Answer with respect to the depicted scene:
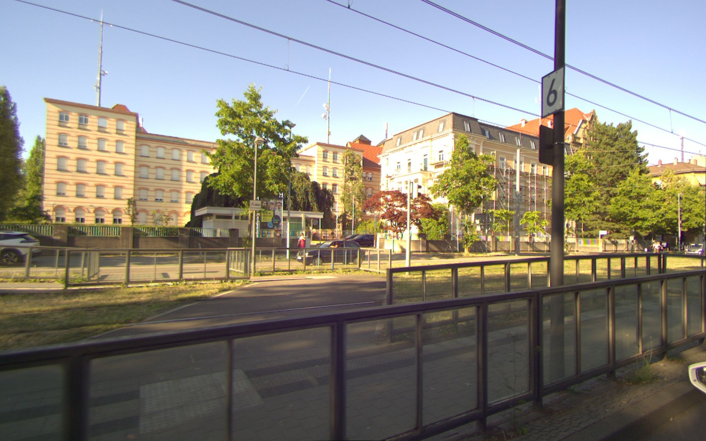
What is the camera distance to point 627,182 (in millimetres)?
48213

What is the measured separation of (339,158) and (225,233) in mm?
49560

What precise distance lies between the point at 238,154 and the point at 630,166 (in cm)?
6121

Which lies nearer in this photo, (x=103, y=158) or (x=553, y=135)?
(x=553, y=135)

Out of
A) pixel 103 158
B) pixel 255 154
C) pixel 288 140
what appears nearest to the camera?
pixel 288 140

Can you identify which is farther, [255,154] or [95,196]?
[95,196]

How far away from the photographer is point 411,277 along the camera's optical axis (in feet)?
36.4

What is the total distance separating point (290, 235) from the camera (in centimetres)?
2867

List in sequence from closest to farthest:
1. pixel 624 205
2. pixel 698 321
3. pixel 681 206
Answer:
1. pixel 698 321
2. pixel 624 205
3. pixel 681 206

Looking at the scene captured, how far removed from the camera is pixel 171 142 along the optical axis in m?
69.6

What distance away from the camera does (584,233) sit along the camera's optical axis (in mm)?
66512

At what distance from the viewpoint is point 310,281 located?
1023cm

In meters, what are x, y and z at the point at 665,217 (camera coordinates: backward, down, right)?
(-57.28, -0.83, 49.07)

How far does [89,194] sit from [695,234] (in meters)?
118

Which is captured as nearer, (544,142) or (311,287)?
(544,142)

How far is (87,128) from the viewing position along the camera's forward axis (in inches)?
2442

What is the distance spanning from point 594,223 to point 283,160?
57.8 metres

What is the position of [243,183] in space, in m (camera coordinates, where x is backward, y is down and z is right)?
(-21.61, -2.26, -6.66)

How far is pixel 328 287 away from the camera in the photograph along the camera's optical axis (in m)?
9.15

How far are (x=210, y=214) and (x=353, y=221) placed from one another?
4095cm

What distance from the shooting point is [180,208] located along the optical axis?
231ft

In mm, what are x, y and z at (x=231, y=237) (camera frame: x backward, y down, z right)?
(-26323, 1027, -9011)

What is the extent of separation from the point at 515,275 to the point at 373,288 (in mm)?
6154
